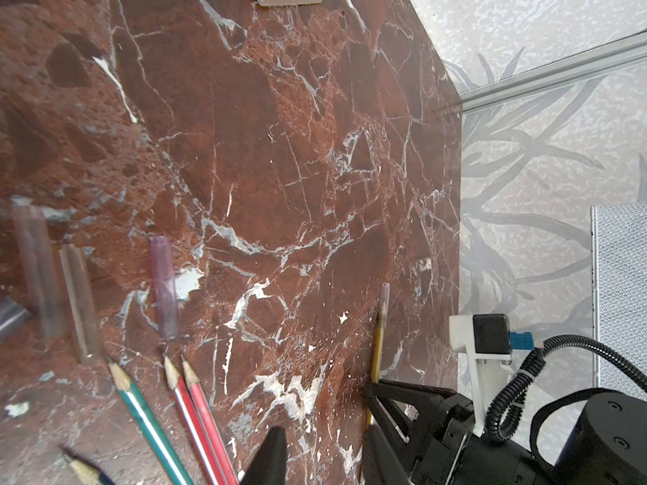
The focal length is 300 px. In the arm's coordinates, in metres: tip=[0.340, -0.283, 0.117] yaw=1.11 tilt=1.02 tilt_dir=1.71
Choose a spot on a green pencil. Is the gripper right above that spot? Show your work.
Green pencil: at (128, 392)
Going straight down, the gripper lands at: (167, 380)
Error right in the image ≈ -0.017 m
Error up in the image ≈ -0.001 m
Image right, in the arm's axes = (cos(yaw), sin(yaw)) = (cos(1.11), sin(1.11)) = (0.445, 0.896)
Image up, in the arm's axes = (-sin(yaw), cos(yaw)) = (-0.896, 0.445)
Move = error right * image right + error up * image up = -0.017 * (0.445, 0.896) + (-0.001) * (-0.896, 0.445) = (-0.007, -0.016) m
Goal = tip + move = (0.340, -0.283) + (-0.007, -0.016) = (0.333, -0.299) m
Length of the move = sqrt((-0.007)^2 + (-0.016)^2) = 0.017 m
Lined up (within 0.02 m)? 0.017 < 0.02, so yes
